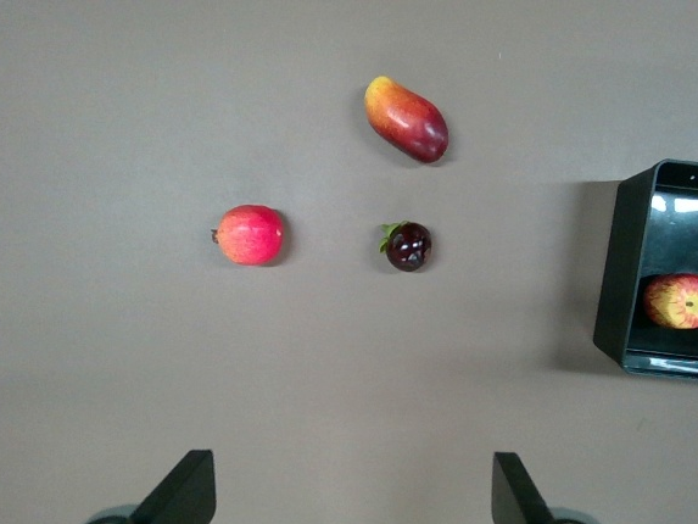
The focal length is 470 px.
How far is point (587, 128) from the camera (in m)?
0.605
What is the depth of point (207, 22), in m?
0.596
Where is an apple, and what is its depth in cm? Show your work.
Location: (681, 301)
Edges: (681, 274), (681, 329)
Size in pixels = 329 − 274 = 55 px
True size ≈ 6.7 cm
Distance = focal length × true size ÷ size in pixels = 470 × 6.7 ÷ 55 = 57.3 cm
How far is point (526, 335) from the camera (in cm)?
64.0
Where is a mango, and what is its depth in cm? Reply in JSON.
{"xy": [406, 117], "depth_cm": 55.3}
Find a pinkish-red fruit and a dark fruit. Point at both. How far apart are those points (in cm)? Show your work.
Pinkish-red fruit: at (250, 234), depth ≈ 56.3 cm
Dark fruit: at (408, 245), depth ≈ 57.4 cm
Gap in the image plane ≈ 19.0 cm
Depth gap = 57.4 − 56.3 = 1.1 cm
Straight-line distance = √(gap in the image plane² + depth gap²) = √(19.0² + 1.1²) = 19.0 cm
